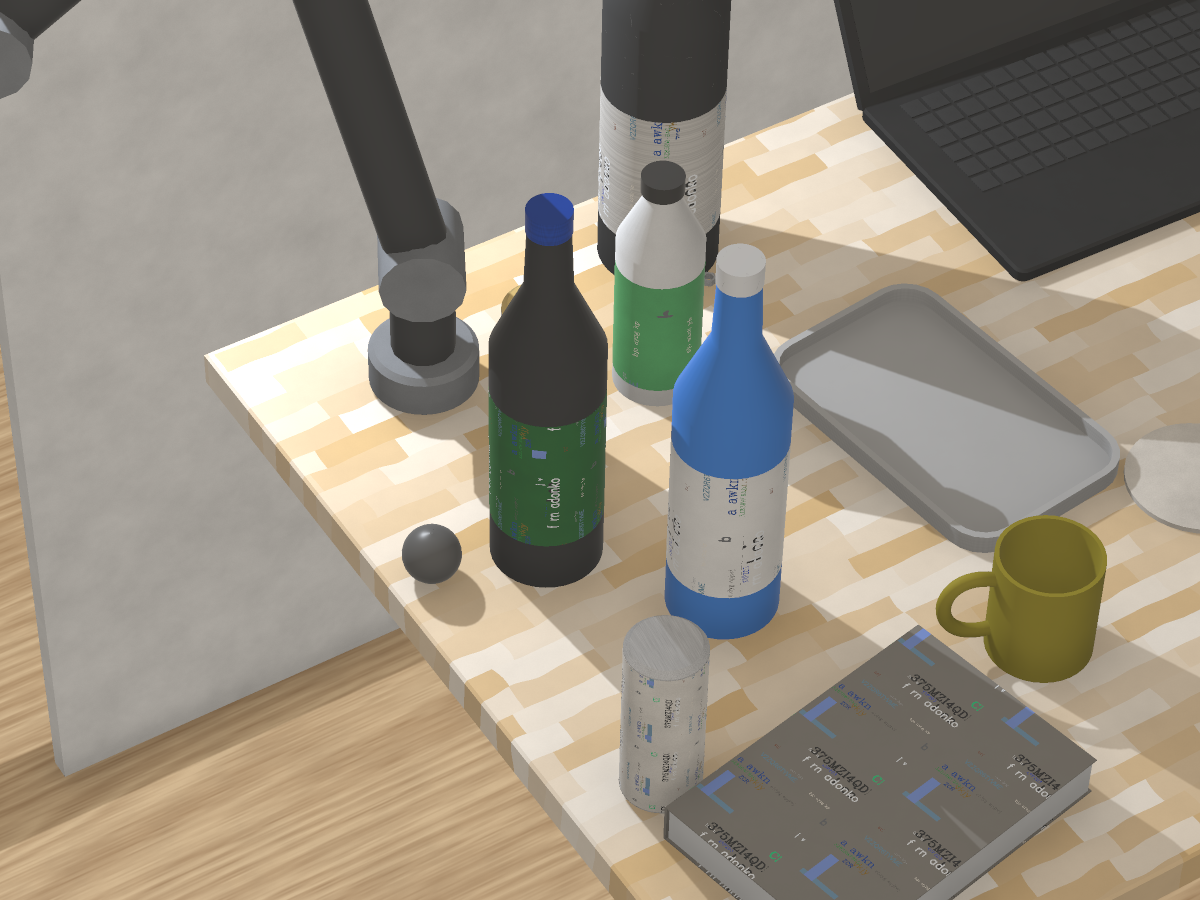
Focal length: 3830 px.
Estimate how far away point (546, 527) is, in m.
2.495
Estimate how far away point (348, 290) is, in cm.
326.2
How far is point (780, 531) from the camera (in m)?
2.464
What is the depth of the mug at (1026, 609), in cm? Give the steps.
Actual span: about 10.6 cm
Endpoints: (992, 659), (1085, 526)
Span in the image = sqrt((1085 - 992)^2 + (659 - 526)^2) = 162 px
Depth = focal length * actual span / span in the image = 3830 * 10.6 / 162 = 250.6 cm
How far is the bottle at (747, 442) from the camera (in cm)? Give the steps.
Actual span: about 7.5 cm
Endpoints: (671, 437), (790, 445)
Span in the image = sqrt((790 - 671)^2 + (445 - 437)^2) = 119 px
Depth = focal length * actual span / span in the image = 3830 * 7.5 / 119 = 241.4 cm
